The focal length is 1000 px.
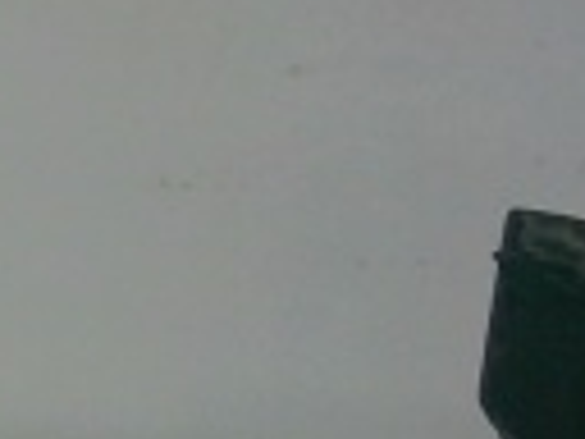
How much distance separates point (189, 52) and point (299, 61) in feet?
0.100

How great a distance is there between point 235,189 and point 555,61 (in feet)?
0.294

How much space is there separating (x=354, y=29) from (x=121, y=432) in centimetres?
13.8

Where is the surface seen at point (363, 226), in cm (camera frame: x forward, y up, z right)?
(23.9, -0.2, 1.5)

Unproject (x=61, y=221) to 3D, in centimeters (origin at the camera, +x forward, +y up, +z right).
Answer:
(24.0, -0.1, -5.6)

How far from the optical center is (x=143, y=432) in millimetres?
201

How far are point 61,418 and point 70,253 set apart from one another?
46 millimetres

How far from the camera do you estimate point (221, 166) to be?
0.252 metres

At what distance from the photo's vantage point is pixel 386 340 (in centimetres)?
21.7

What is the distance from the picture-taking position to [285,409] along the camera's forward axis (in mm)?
206

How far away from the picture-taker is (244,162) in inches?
9.97

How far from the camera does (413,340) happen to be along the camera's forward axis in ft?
0.713

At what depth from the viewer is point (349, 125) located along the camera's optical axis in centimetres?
26.1

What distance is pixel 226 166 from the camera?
0.252 meters

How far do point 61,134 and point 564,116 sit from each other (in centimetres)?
12.4

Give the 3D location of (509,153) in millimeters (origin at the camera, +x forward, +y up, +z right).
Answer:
(254, 16, 49)

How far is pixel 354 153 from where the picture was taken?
25.4 centimetres
